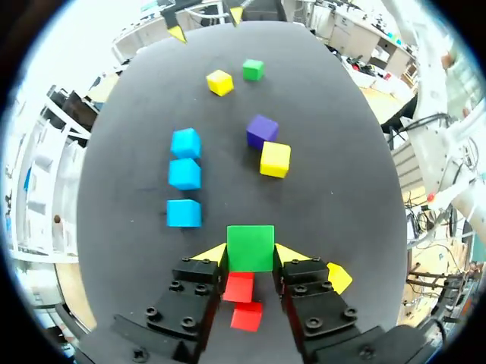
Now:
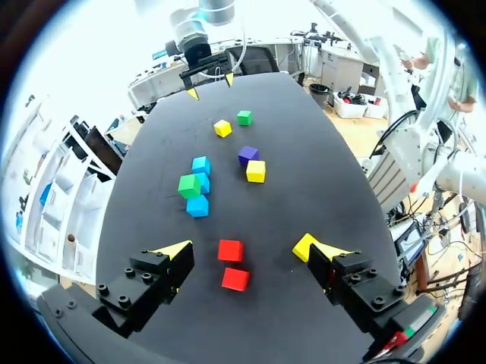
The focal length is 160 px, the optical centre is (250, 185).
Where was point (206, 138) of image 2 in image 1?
[196, 96]
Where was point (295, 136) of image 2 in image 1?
[324, 108]
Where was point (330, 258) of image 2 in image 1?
on the gripper
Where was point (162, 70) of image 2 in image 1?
[150, 21]
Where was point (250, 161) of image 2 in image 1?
[266, 143]
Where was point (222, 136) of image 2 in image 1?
[220, 94]
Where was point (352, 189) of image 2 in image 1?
[385, 197]
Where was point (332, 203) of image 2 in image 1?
[364, 214]
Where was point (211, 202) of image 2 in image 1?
[203, 203]
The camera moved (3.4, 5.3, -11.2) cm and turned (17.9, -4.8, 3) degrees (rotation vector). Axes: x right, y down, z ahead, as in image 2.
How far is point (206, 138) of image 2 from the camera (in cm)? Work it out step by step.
Same point in image 1: (196, 96)
Lens distortion: too large to triangulate
Estimated depth: about 40.7 cm
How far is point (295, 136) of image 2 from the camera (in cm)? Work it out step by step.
Same point in image 1: (324, 108)
Lens distortion: too large to triangulate
Estimated depth: about 36.8 cm
